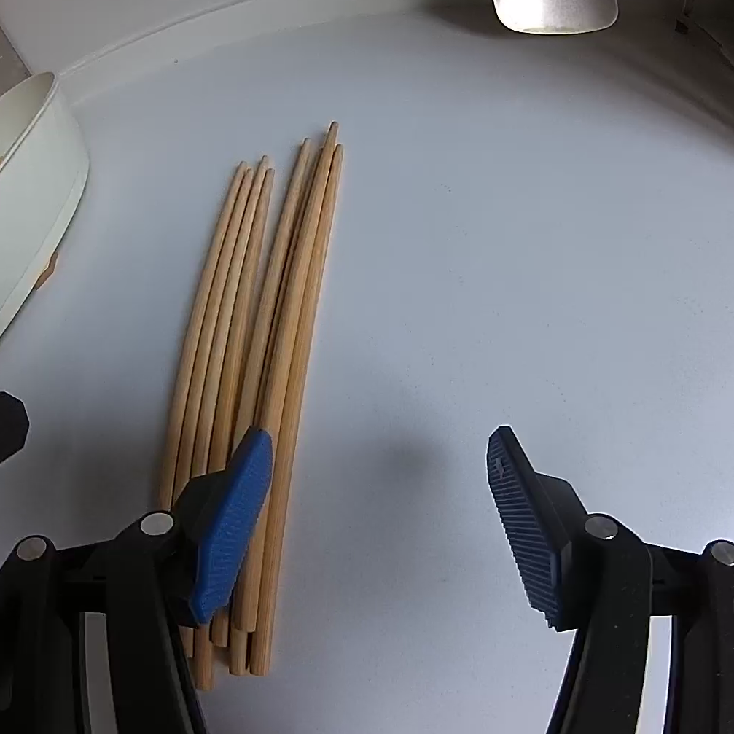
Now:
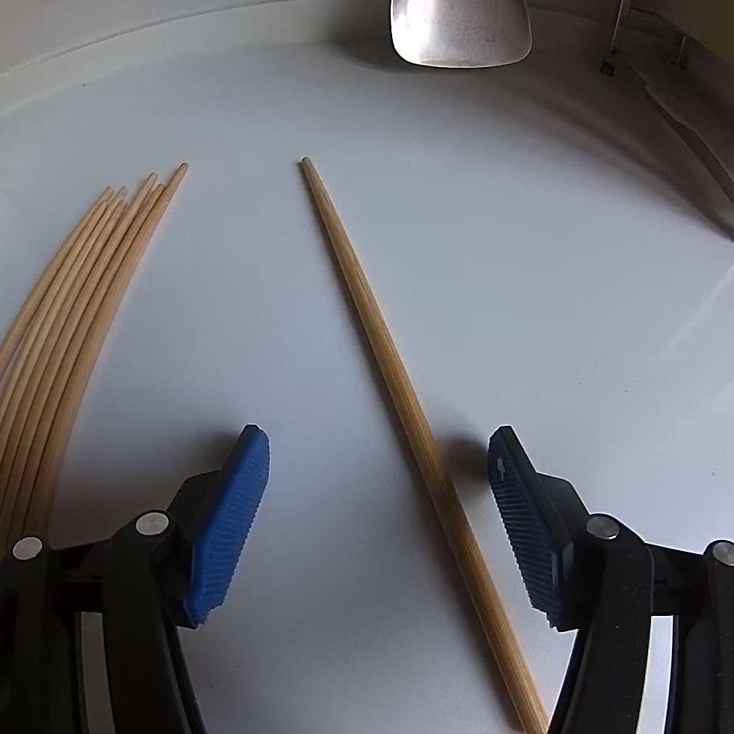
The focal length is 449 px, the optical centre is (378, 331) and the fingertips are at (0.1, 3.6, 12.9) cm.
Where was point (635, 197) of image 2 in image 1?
[715, 152]
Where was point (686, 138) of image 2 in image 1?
out of view
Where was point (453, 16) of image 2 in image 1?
out of view
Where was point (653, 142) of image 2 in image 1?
[731, 101]
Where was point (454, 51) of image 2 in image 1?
[551, 19]
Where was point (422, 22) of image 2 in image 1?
out of view
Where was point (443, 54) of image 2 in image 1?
[542, 22]
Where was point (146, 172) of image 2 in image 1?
[292, 137]
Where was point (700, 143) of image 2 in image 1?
out of view
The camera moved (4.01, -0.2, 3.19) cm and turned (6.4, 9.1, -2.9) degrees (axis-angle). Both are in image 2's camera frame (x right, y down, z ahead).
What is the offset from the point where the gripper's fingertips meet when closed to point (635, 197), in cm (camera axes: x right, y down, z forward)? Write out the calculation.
Same point in image 1: (715, 152)
Lens distortion: too large to triangulate
Depth by eye ≈ 19.4 cm
Right of the camera ≈ 13.1 cm
Down from the camera ≈ -6.9 cm
From the fingertips = (right, down, depth) - fingertips = (13.1, -6.9, 19.4) - (0.1, 3.6, 12.9) = (13.0, -10.5, 6.5) cm
Between the fingers? no
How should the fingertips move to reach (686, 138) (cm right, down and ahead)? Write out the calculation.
Same point in image 1: out of view, so can't triangulate
Depth by eye ≈ 20.8 cm
Right of the camera ≈ 18.8 cm
Down from the camera ≈ -11.9 cm
From the fingertips = (right, down, depth) - fingertips = (18.8, -11.9, 20.8) - (0.1, 3.6, 12.9) = (18.7, -15.5, 7.9) cm
Between the fingers? no
